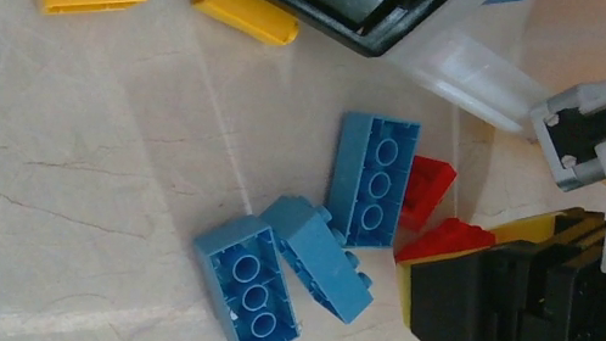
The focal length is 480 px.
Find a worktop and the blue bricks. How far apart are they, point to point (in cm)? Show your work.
Worktop: pixel (60, 190), depth ≈ 18.8 cm
Blue bricks: pixel (292, 252), depth ≈ 21.7 cm
Offset across the image ≈ 9.7 cm
Depth offset = 21.7 - 18.8 = 2.9 cm
Total distance = sqrt(offset across the image^2 + depth offset^2) = sqrt(9.7^2 + 2.9^2) = 10.1 cm
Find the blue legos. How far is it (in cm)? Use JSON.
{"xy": [247, 295], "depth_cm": 22.2}
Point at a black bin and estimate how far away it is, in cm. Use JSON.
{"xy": [359, 3], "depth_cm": 17.6}
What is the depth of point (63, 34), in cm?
17.2
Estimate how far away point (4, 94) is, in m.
0.169
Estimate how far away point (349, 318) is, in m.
0.238
